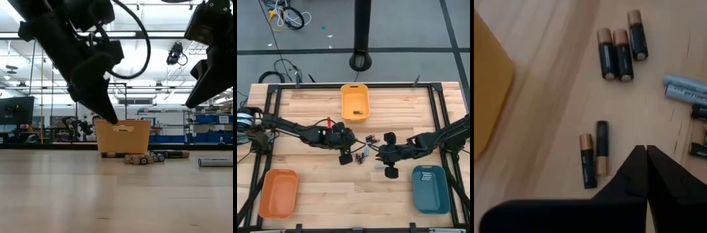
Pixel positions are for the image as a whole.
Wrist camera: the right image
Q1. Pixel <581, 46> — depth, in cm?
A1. About 21.1 cm.

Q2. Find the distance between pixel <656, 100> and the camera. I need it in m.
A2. About 0.174 m.

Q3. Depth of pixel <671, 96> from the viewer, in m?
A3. About 0.165 m.

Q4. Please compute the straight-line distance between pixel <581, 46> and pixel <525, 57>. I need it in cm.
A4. About 5.8 cm.

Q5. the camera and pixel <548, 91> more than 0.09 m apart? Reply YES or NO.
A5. YES.

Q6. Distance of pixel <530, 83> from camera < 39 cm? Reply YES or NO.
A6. YES.

